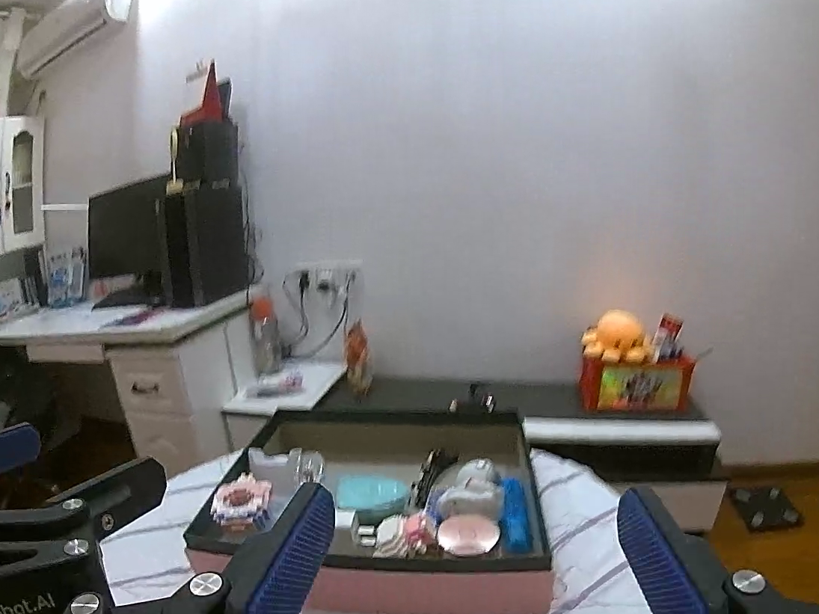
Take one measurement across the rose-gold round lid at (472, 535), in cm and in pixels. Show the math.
True span: about 4.5 cm
Edges: (437, 535), (500, 535)
Span in the image = 500 - 437 = 63 px
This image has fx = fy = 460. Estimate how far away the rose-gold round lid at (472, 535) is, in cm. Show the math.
Depth = focal length * true span / span in the image = 460 * 4.5 / 63 = 32.9 cm
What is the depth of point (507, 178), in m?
1.34
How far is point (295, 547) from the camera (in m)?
0.09
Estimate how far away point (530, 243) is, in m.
1.41
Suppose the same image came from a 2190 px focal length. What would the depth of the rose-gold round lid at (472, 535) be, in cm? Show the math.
Depth = focal length * true span / span in the image = 2190 * 4.5 / 63 = 156.4 cm
